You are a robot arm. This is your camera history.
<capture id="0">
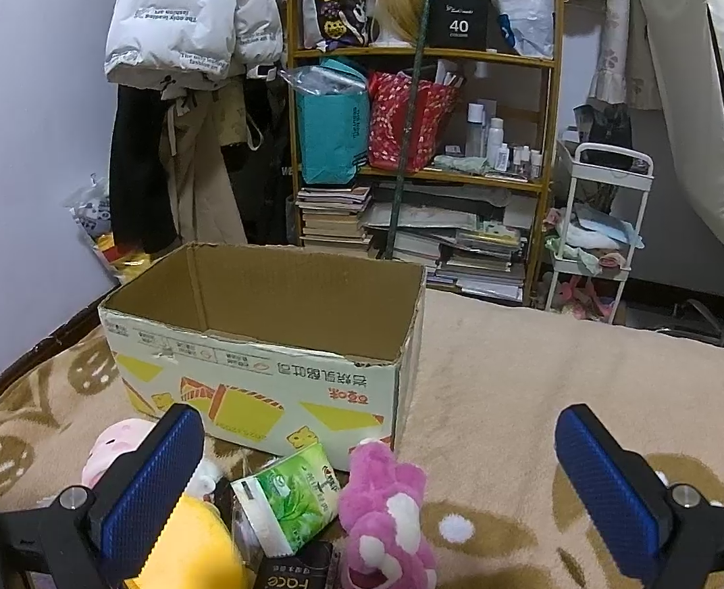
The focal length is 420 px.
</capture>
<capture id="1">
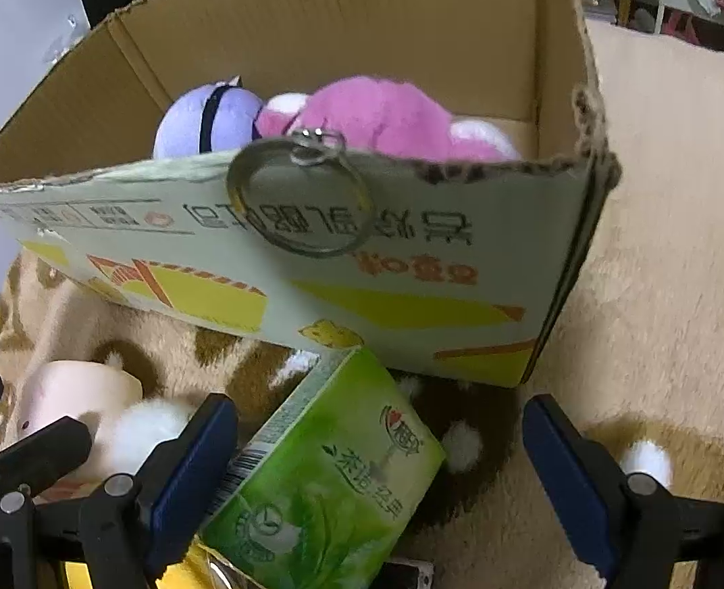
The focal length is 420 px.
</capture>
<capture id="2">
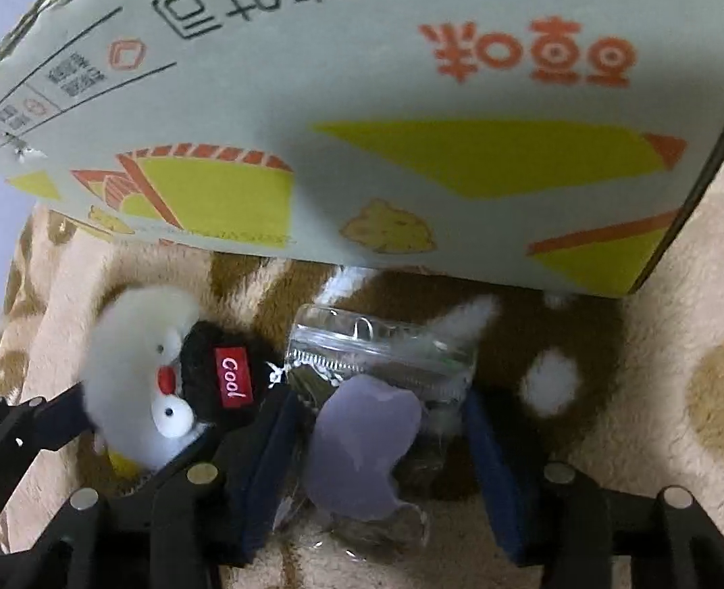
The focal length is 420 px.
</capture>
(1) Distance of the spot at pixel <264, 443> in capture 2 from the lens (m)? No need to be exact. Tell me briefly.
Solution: Estimated at 0.09 meters.
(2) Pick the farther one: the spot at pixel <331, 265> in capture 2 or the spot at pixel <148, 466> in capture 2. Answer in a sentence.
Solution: The spot at pixel <331, 265> in capture 2 is the farther one.
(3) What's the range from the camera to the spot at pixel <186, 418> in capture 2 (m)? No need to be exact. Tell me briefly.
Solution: 0.11 meters.
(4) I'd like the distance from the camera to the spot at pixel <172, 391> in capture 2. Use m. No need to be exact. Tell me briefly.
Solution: Looks like 0.11 meters.
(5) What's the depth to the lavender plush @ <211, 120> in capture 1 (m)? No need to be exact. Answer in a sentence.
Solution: The depth is 0.18 meters.
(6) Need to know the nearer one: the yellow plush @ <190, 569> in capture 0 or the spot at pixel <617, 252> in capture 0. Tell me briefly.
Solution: the yellow plush @ <190, 569> in capture 0
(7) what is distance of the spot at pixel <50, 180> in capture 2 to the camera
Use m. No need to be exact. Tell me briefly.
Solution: 0.12 meters from the camera.
